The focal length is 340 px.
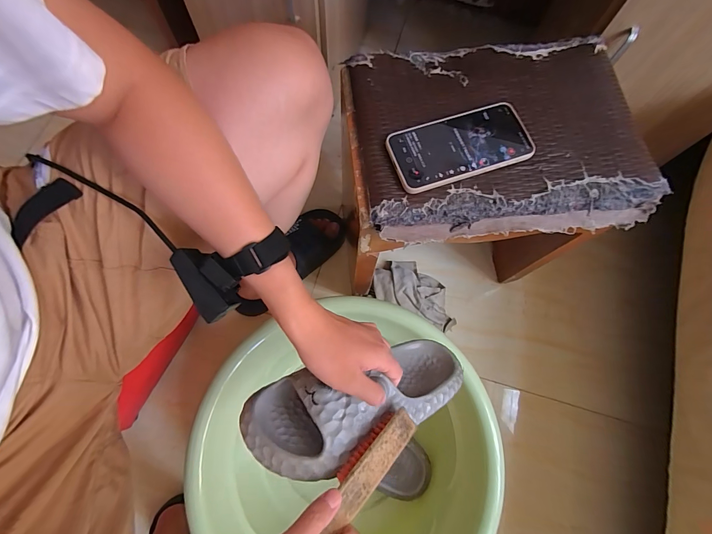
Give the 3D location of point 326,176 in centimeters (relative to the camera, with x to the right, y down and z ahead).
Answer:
(-7.8, -23.6, 89.6)

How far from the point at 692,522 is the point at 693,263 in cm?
40.9

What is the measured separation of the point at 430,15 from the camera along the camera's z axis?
1187mm

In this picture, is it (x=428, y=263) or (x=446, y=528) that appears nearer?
(x=446, y=528)

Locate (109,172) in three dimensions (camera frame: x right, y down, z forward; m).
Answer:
(-0.236, -0.091, 0.329)

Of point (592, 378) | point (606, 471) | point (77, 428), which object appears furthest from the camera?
point (592, 378)

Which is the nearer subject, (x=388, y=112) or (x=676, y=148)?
(x=388, y=112)

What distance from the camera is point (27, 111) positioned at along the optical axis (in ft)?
0.676

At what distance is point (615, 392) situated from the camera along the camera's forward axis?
742 millimetres

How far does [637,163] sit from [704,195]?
0.353 meters

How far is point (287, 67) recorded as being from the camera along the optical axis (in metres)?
0.314

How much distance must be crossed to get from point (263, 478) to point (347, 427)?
30.3cm

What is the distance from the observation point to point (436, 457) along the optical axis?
0.672m

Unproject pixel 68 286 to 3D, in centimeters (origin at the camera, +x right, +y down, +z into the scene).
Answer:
(-28.6, 1.9, 34.2)

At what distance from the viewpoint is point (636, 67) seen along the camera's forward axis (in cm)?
57.6

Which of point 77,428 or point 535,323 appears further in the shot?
point 535,323

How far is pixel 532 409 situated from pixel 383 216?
0.594 m

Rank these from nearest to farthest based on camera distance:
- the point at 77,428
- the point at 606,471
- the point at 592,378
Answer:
1. the point at 77,428
2. the point at 606,471
3. the point at 592,378

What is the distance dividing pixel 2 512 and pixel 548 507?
0.811m

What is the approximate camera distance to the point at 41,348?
1.027 feet

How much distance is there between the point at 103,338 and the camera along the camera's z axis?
37.3cm

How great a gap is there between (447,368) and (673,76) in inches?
24.42

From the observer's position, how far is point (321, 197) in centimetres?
87.7
